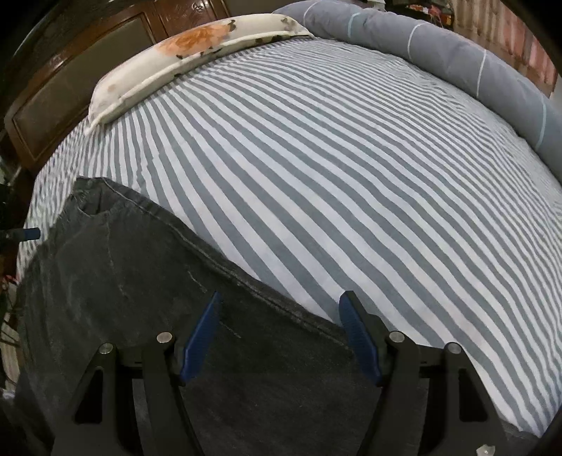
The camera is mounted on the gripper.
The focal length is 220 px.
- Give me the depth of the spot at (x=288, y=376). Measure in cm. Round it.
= 11
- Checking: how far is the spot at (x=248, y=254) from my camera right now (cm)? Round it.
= 15
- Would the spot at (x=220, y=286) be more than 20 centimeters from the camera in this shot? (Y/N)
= N
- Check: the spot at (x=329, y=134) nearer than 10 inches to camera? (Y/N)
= Y
